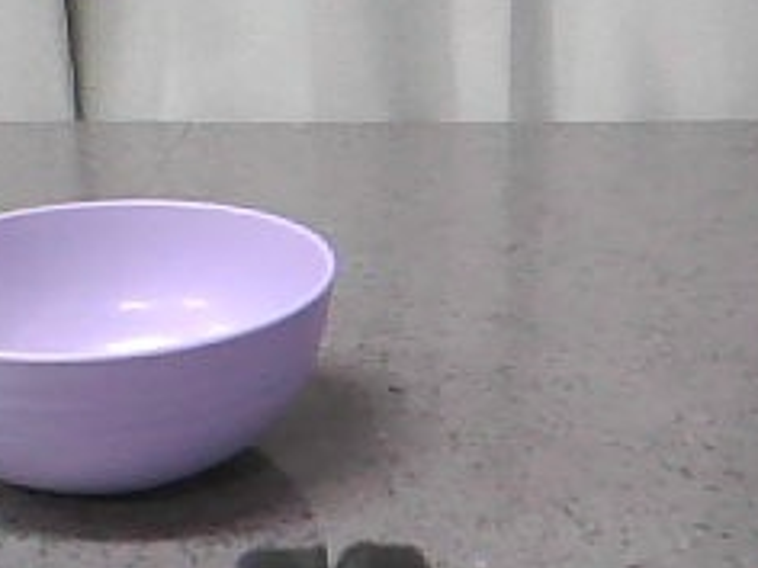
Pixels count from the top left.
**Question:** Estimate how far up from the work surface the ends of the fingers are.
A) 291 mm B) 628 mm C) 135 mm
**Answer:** C

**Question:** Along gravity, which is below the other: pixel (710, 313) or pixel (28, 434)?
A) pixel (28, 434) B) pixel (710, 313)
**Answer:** B

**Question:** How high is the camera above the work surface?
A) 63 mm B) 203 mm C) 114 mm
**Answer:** B

